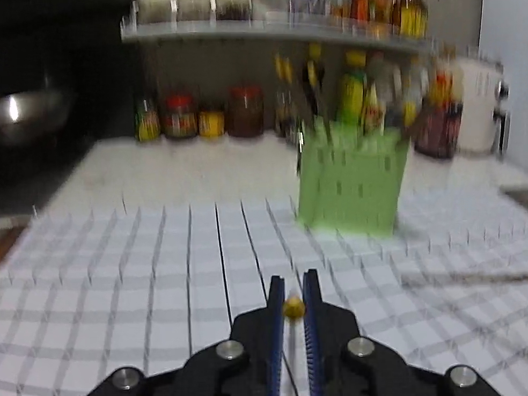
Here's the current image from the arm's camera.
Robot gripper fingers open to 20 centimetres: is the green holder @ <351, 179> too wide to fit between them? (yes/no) no
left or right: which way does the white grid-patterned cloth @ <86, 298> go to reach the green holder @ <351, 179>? right
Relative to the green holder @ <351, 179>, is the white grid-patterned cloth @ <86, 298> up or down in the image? down
